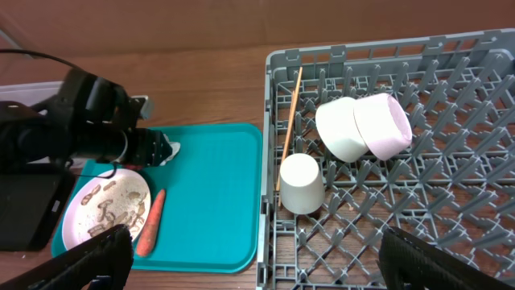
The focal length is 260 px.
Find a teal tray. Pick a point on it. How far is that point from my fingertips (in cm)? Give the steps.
Where the fingertips would meet: at (254, 239), depth ≈ 9.5 cm
Teal tray: at (210, 178), depth ≈ 54.0 cm
Forward = object depth − fingertip depth = 54.0 − 9.5 = 44.5 cm
Right of the fingertips ≈ -9.3 cm
Down from the fingertips ≈ 3.6 cm
Straight-line distance = √(forward² + right² + down²) = √(44.5² + (-9.3)² + 3.6²) = 45.6 cm
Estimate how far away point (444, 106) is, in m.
0.532
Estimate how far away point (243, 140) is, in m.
0.575
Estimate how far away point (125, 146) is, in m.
0.434
